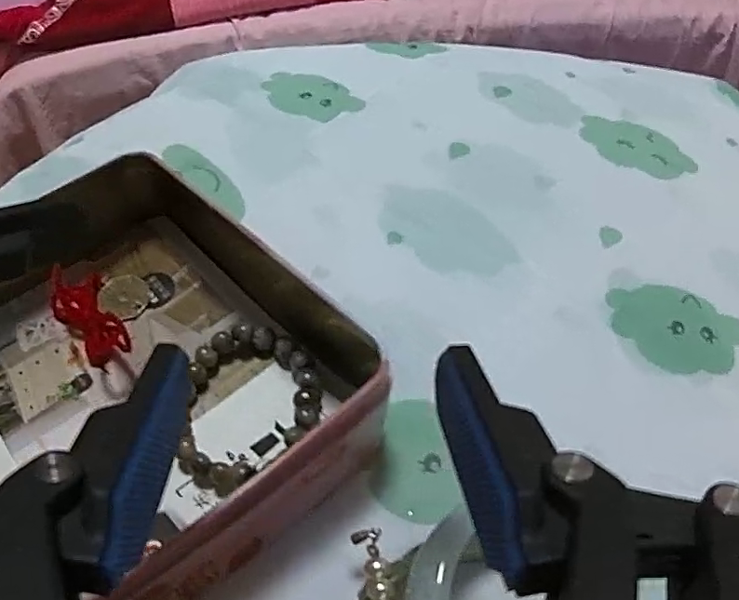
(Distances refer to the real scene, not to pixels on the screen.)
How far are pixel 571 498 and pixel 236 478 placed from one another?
0.124 meters

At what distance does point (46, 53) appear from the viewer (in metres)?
0.694

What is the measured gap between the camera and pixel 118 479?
7.8 cm

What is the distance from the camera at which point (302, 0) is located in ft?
2.433

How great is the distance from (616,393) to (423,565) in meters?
0.105

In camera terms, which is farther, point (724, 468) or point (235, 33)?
point (235, 33)

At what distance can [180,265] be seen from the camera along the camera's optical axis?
0.766 ft

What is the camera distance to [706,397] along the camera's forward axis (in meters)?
0.193

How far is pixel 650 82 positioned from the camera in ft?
1.065

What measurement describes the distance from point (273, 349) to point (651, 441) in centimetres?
14.5

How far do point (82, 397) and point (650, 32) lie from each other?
101.1 centimetres

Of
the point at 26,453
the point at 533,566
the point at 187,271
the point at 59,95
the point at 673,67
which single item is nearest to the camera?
the point at 533,566

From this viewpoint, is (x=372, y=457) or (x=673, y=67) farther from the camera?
(x=673, y=67)

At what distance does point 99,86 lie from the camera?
700 mm

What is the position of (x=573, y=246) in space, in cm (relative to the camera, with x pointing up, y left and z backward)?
(2.1, -9.2, -24.5)

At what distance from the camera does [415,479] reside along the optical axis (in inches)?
7.18

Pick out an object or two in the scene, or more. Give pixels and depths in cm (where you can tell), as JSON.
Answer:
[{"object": "pink outer wall", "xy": [284, 481], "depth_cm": 14.4}, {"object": "gold pendant", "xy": [127, 297], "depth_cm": 22.4}, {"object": "round table", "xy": [601, 184], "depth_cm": 26.8}, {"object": "grey bead bracelet", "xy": [248, 388]}]

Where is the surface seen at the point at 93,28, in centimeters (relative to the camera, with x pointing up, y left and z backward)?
(38.7, 39.7, -68.8)
